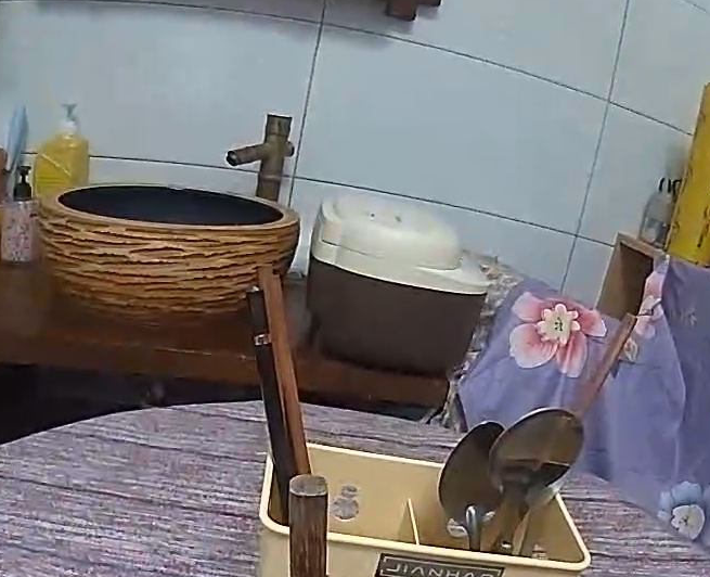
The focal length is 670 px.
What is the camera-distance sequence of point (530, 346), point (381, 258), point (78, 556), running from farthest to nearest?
1. point (530, 346)
2. point (381, 258)
3. point (78, 556)

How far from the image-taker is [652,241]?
52.16 inches

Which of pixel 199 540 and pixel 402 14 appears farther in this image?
pixel 402 14

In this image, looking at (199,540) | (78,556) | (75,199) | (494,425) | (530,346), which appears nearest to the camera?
(494,425)

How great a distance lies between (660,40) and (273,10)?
802 millimetres

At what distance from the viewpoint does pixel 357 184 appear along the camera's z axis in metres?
1.266

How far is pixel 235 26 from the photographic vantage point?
114.2 cm

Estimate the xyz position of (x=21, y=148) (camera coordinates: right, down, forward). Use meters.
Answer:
(-0.597, -0.287, 1.101)

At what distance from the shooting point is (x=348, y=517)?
316mm

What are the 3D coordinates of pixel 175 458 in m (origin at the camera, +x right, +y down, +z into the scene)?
(-0.156, 0.144, 0.548)

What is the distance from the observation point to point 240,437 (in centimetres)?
60.8

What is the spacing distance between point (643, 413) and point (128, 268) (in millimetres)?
752

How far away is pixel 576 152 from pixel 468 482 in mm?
1169

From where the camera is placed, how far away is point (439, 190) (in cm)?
129.5

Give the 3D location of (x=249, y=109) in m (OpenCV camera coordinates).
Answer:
(-0.185, -0.336, 1.189)

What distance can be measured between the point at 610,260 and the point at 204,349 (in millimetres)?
964

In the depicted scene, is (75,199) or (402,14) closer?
(75,199)

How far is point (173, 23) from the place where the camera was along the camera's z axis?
3.675ft

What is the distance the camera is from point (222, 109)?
118.1 cm

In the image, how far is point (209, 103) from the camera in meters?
1.174

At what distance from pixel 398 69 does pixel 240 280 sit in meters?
0.582

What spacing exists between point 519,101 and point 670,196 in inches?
14.58
